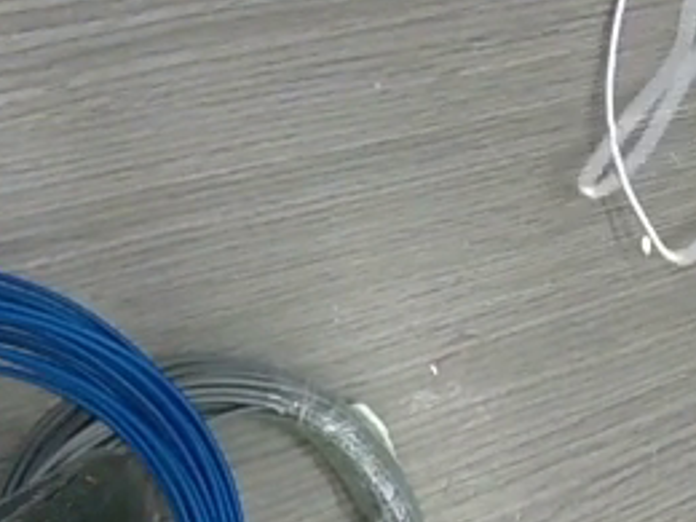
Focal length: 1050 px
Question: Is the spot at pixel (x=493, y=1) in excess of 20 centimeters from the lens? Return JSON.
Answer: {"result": true}

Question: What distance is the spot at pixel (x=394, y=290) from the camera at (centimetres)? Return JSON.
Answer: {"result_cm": 28.5}

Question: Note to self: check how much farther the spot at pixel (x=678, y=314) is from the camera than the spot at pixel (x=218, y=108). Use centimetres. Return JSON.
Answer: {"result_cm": 4.3}

